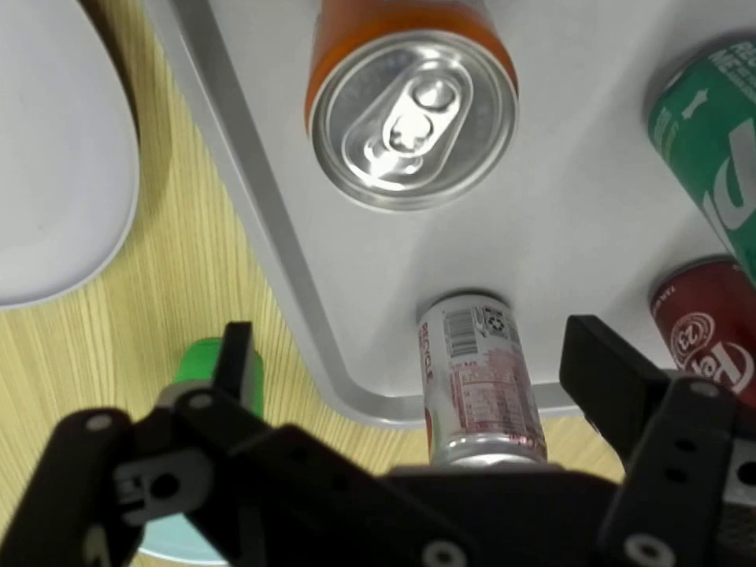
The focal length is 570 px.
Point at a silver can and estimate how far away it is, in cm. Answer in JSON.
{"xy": [484, 378], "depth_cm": 28.8}
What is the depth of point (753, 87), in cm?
20.2
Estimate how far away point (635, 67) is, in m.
0.237
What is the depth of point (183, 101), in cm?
26.7
